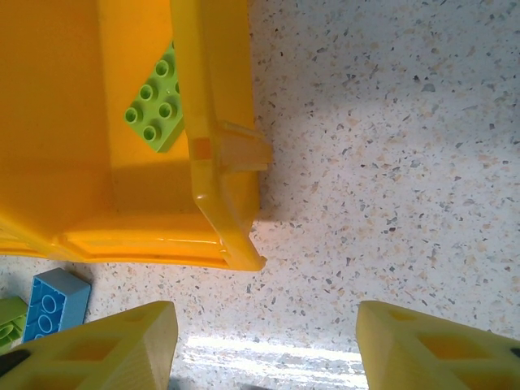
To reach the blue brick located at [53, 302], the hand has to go left.
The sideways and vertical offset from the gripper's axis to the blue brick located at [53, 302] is 0.15 m to the left and 0.09 m down.
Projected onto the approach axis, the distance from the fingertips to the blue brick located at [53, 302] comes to 0.10 m.
